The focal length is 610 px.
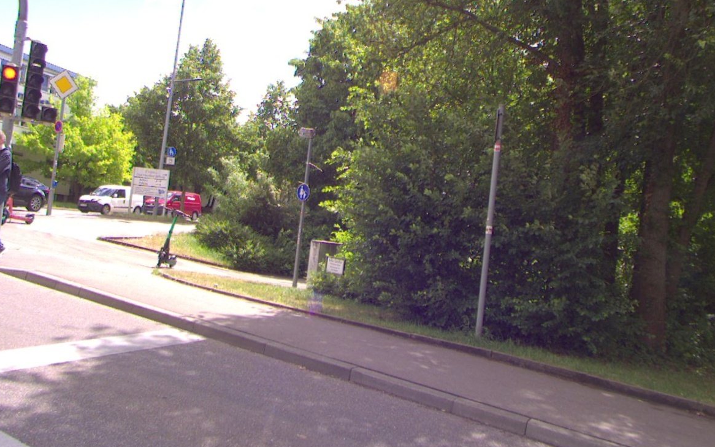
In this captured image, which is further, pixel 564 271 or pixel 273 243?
pixel 273 243

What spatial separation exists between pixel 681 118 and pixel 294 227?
15908 mm

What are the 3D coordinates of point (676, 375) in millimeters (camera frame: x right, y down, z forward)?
(4026, 1851, 7952)

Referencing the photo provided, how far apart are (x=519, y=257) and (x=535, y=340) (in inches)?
45.7

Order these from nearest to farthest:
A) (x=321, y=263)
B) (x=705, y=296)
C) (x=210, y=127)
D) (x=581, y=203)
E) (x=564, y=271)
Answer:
(x=564, y=271) → (x=581, y=203) → (x=705, y=296) → (x=321, y=263) → (x=210, y=127)

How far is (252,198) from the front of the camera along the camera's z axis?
21995mm

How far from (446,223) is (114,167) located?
137 ft

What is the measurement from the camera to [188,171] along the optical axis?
2727 centimetres

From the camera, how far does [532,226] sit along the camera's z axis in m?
9.07

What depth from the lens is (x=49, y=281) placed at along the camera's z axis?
7.86 metres

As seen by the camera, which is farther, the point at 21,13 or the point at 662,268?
the point at 21,13

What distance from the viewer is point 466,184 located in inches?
346

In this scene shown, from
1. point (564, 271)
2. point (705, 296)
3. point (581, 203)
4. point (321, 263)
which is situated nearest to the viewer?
point (564, 271)

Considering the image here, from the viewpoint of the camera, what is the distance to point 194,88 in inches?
1050

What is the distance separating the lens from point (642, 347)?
929 centimetres

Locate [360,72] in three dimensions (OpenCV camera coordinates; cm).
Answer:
(4, -235, 975)

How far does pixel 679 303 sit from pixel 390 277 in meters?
4.61

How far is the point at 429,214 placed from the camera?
30.7 ft

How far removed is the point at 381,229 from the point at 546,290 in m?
2.55

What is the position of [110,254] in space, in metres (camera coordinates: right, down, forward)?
(-5.71, 0.69, 13.75)

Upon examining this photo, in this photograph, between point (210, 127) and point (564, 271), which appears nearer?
point (564, 271)

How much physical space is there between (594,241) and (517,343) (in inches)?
70.7

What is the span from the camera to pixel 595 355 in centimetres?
854
